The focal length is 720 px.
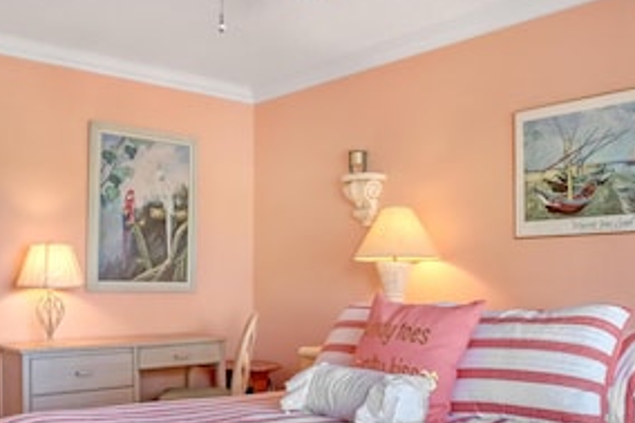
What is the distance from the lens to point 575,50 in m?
3.29

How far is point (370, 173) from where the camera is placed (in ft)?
13.8

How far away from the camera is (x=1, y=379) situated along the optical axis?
13.5 feet

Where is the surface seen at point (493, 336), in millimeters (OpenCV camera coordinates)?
(625, 444, 2464)

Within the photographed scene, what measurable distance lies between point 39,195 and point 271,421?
270 cm

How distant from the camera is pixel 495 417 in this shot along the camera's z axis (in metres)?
2.28

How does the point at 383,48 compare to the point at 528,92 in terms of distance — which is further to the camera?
the point at 383,48

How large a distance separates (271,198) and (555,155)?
7.44 ft

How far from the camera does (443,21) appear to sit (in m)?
3.83

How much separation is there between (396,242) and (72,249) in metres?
2.00

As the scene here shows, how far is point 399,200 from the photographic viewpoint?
13.5 ft

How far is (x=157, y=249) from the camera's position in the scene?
4.77 metres

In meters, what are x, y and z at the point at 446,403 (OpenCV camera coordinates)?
(0.44, 0.65, 2.34)

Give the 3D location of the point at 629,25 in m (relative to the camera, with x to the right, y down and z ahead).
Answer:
(1.36, -0.80, 3.10)

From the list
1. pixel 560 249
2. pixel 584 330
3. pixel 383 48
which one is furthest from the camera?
pixel 383 48

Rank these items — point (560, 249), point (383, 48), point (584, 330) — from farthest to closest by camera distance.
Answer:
point (383, 48) → point (560, 249) → point (584, 330)

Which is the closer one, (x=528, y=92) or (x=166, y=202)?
(x=528, y=92)

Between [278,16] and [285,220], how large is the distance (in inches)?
60.4

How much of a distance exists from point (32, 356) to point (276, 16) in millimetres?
2145

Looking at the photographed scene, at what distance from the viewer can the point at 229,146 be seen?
515 centimetres

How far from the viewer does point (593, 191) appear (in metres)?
3.14

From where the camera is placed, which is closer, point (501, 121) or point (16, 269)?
point (501, 121)

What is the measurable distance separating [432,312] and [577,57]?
150 cm
